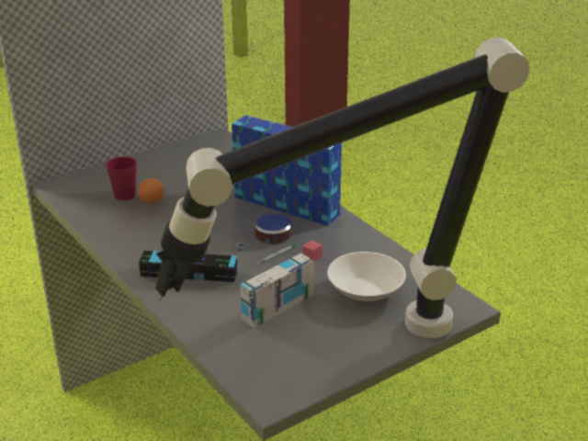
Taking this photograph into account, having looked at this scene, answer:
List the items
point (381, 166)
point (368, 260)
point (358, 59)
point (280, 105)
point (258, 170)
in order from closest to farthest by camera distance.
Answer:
point (258, 170) < point (368, 260) < point (381, 166) < point (280, 105) < point (358, 59)

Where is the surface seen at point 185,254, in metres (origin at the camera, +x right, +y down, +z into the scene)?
(-0.187, 0.058, 1.561)

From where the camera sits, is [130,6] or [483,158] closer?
[483,158]

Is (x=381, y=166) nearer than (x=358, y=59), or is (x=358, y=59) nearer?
(x=381, y=166)

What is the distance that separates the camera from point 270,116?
14.240 ft

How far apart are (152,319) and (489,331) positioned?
4.598ft

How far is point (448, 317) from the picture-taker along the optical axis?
5.823ft

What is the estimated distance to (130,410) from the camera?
2.610m

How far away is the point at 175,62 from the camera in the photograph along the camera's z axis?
2416 millimetres

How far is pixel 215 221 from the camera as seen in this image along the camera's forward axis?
7.080ft

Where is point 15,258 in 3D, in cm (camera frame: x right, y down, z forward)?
(-101.1, 13.8, 329.3)

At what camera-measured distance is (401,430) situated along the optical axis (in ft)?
8.312

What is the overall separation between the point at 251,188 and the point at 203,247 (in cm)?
65.7

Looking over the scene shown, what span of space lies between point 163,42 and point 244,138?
0.414 meters

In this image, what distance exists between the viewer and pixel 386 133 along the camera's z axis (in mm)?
4168

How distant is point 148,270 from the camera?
1.952m

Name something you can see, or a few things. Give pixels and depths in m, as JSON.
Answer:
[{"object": "bowl", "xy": [367, 276], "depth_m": 1.952}]

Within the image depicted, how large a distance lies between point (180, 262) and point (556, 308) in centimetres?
175.3
